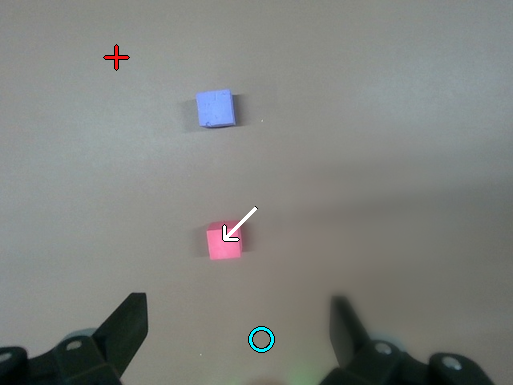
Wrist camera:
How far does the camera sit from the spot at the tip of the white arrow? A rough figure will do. Looks like 592mm.
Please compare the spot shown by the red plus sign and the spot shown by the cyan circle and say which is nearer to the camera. The nearer one is the spot shown by the red plus sign.
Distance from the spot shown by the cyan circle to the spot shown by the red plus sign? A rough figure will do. They're about 656mm apart.
